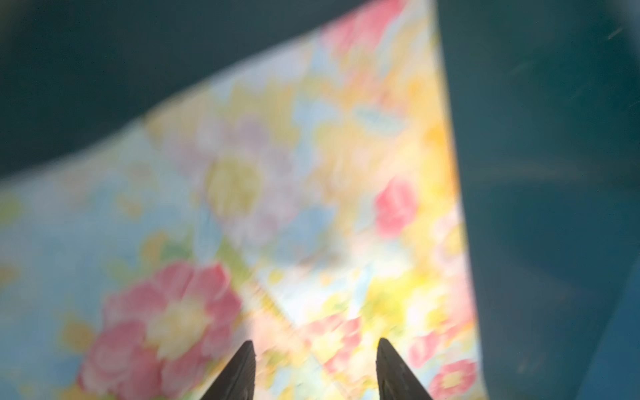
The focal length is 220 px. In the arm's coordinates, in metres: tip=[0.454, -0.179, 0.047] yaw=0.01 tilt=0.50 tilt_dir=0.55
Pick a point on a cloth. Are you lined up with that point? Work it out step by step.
Cloth: pixel (263, 215)
Where the gripper would land: (294, 296)
Error right in the picture ≈ -0.015 m
Error up in the picture ≈ 0.043 m
Picture right, in the arm's axes = (cos(yaw), sin(yaw)) = (cos(0.01), sin(0.01)) = (1.000, 0.010)
Picture up, in the arm's axes = (-sin(yaw), cos(yaw)) = (-0.010, 1.000)
Move = error right × picture right + error up × picture up = -0.015 × (1.000, 0.010) + 0.043 × (-0.010, 1.000) = (-0.015, 0.043) m
New position = tip + move = (0.454, -0.179) + (-0.015, 0.043) = (0.439, -0.136) m
Distance to move = √((-0.015)² + 0.043²) = 0.046 m
Lined up (within 0.02 m)? 0.046 ≥ 0.02, so no
